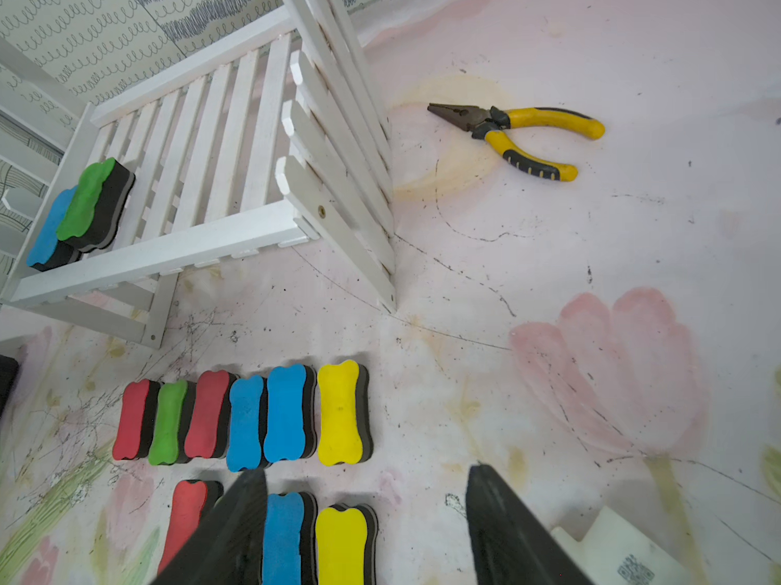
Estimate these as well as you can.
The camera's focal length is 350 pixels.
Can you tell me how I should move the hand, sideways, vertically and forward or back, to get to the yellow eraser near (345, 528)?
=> left by 13 millimetres / down by 154 millimetres / forward by 81 millimetres
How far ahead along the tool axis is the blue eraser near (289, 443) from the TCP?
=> around 132 millimetres
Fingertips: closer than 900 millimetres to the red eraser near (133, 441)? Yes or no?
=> yes
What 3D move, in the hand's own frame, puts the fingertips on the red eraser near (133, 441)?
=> left by 225 millimetres / down by 190 millimetres / forward by 177 millimetres
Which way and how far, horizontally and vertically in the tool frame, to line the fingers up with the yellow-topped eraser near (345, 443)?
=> left by 14 millimetres / down by 123 millimetres
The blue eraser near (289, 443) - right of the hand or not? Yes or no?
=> no
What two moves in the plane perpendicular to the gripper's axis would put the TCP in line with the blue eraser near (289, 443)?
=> left by 59 millimetres / down by 138 millimetres
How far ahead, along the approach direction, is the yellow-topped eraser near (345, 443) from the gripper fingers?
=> around 119 millimetres
